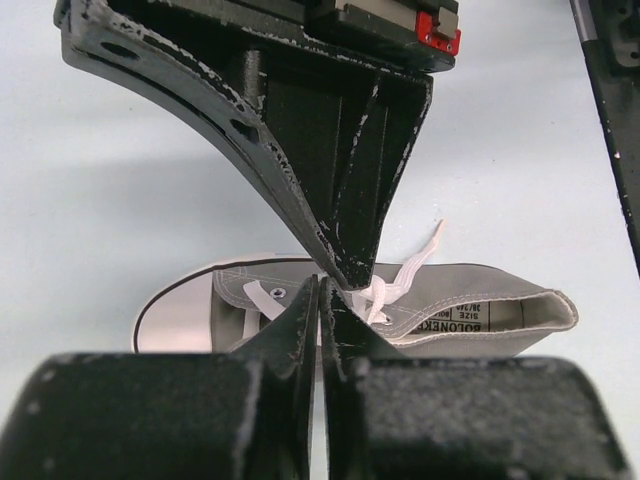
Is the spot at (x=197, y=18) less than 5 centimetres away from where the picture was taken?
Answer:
No
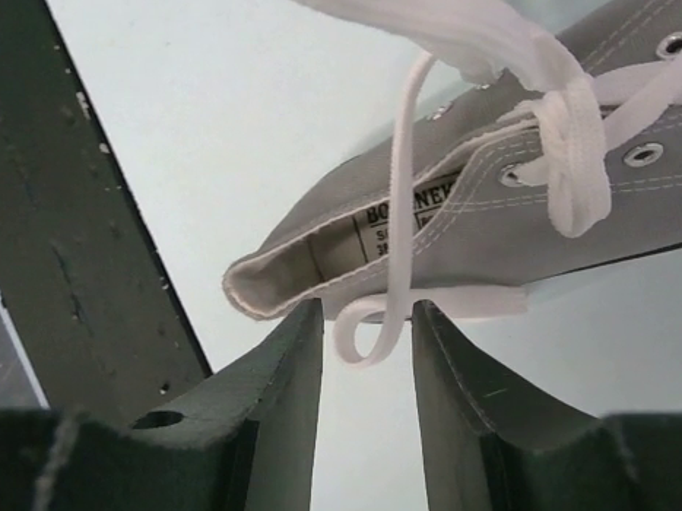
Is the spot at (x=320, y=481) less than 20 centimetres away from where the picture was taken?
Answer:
No
